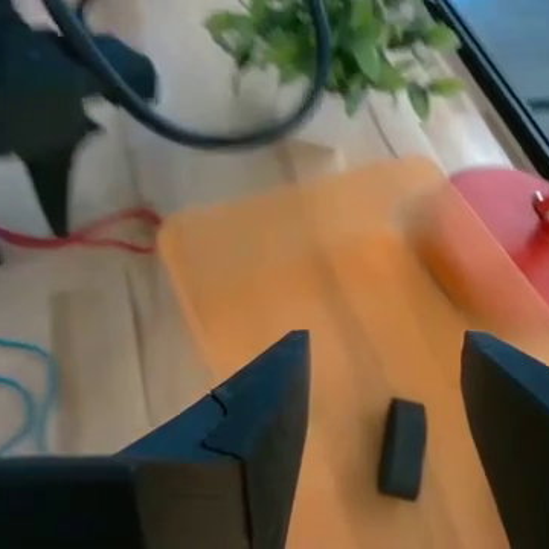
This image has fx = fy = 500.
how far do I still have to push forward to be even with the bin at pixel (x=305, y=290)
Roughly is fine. Around 21 centimeters to go.
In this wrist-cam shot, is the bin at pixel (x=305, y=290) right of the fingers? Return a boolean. false
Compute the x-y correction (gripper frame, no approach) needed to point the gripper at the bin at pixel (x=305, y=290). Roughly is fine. Go 4 centimeters to the left and 7 centimeters down.
